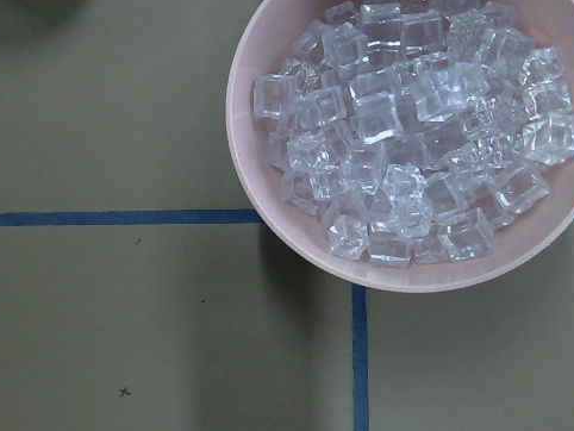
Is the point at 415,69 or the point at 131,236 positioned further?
the point at 131,236

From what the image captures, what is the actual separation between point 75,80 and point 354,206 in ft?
0.803

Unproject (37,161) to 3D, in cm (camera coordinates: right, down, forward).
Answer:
(-19.1, -4.2, 42.1)

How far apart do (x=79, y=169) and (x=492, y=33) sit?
0.991 feet

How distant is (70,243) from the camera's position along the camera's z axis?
412mm

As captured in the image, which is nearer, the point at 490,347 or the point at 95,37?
the point at 490,347

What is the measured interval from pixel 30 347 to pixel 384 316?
25.9 cm

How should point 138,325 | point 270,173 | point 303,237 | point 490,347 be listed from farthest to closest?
point 138,325 → point 490,347 → point 270,173 → point 303,237

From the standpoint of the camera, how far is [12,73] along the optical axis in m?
0.430

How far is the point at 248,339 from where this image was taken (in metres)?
0.389

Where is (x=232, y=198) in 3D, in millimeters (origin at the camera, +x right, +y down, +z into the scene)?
(-39, -13, 400)

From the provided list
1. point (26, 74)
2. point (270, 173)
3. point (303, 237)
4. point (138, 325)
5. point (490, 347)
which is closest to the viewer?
point (303, 237)

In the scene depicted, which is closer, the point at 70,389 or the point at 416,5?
the point at 416,5

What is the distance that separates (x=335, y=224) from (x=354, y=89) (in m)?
0.083

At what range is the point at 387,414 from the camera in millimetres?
374

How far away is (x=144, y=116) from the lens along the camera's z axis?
1.357 ft

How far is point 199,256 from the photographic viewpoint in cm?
39.9

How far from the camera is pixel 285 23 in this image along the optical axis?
1.076 ft

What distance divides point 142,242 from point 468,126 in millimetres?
239

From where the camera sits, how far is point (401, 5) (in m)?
0.337

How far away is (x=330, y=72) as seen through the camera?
0.342 m

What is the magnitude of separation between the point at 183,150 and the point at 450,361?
240 millimetres

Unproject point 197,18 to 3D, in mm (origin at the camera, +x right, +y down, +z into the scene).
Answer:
(-68, -150, 415)
